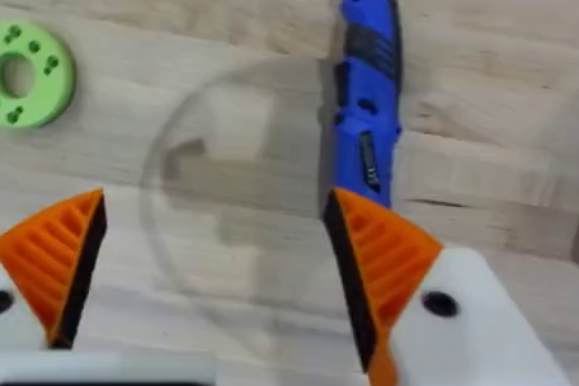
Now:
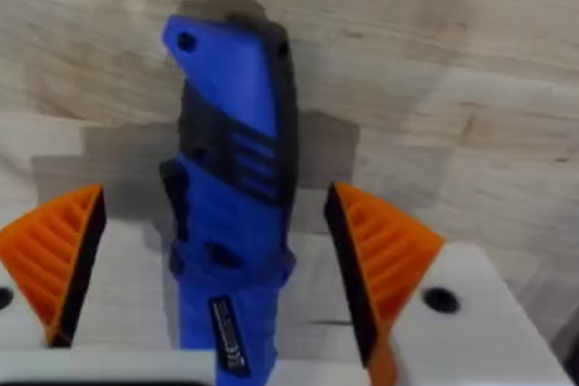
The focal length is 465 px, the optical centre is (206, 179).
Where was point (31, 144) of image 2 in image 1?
[263, 66]
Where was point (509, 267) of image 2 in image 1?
[533, 161]
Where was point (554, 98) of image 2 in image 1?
[532, 49]
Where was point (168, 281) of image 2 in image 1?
[323, 159]
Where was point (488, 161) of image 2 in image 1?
[503, 86]
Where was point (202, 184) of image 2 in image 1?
[359, 66]
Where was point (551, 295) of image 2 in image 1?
[566, 186]
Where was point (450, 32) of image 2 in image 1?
[470, 14]
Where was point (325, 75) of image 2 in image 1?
[410, 34]
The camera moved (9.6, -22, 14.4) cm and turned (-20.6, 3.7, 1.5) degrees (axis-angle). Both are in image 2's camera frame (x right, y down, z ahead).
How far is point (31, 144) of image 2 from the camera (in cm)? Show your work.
Match in image 1: (263, 66)
Lens distortion: small
With the camera's turn undone = (263, 66) rotated by (20.6, -3.7, -1.5) degrees = (234, -138)
Disparity in y = -138 − 144 = -282 px
Pixels from centre = -138 − 179 = -317 px
Depth = (focal length × move down − pixels from centre × move ahead) ÷ disparity = (465 × (-22) − (-317) × 14.4) ÷ (-282) = (-10230 − (-4564.8)) ÷ (-282) = -5665.2 ÷ (-282) = 20.1 cm
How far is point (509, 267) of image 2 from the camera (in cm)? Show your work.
Match in image 1: (533, 161)
Lens distortion: small
With the camera's turn undone = (533, 161) rotated by (20.6, -3.7, -1.5) degrees = (512, -21)
Disparity in y = -21 − 267 = -288 px
Pixels from centre = -21 − 179 = -200 px
Depth = (focal length × move down − pixels from centre × move ahead) ÷ disparity = (465 × (-22) − (-200) × 14.4) ÷ (-288) = (-10230 − (-2880)) ÷ (-288) = -7350 ÷ (-288) = 25.5 cm
